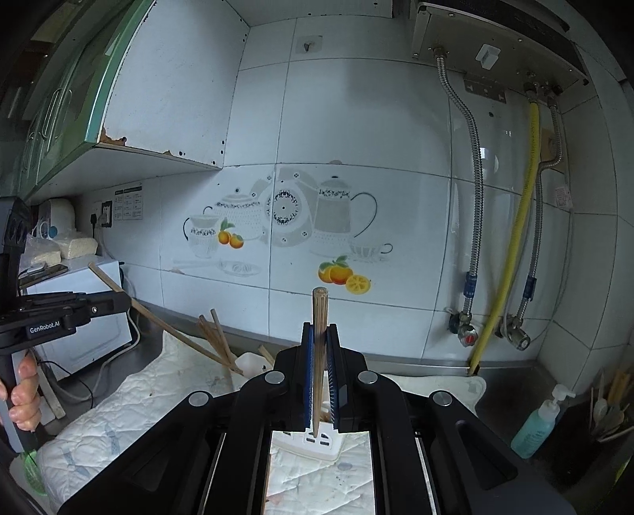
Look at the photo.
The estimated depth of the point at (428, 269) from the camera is 16 in.
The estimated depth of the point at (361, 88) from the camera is 15 in.
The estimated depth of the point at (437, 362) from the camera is 17 in.
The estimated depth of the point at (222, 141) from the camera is 17 in.
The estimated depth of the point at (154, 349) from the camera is 22 in.
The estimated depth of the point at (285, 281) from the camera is 19 in.
